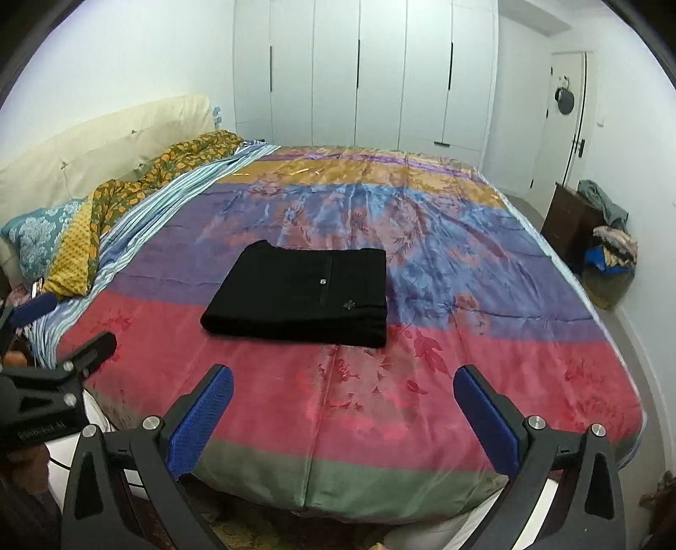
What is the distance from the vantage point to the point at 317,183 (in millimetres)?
941

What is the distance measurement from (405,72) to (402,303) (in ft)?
7.132

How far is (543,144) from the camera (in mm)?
1907

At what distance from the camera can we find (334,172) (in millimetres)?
1053

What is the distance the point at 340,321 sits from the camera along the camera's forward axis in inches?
15.17

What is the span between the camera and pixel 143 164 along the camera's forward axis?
2.953 feet

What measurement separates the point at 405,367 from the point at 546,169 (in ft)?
10.010

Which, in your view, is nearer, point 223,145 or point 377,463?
point 377,463

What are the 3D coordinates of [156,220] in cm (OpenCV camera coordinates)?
(-63.9, -24.0, 70.3)

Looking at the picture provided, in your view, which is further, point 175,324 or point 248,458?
point 175,324

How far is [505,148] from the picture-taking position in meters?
2.056

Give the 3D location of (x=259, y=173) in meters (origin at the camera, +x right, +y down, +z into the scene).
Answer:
(-0.377, -0.533, 1.061)

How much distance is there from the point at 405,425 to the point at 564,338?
1.313ft

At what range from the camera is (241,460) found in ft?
0.817

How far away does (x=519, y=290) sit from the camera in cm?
49.4

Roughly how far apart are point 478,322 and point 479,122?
223.7 centimetres

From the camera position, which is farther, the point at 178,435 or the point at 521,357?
the point at 521,357

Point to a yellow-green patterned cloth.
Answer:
(105, 211)
